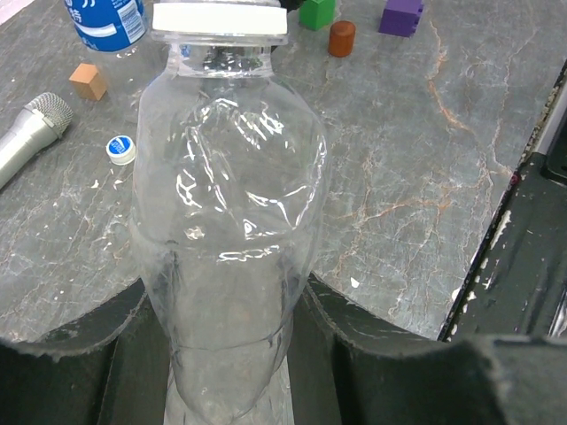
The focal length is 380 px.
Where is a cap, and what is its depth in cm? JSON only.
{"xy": [121, 150], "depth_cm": 40.8}
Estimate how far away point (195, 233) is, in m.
0.082
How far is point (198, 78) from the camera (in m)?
0.085
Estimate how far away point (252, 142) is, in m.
0.083
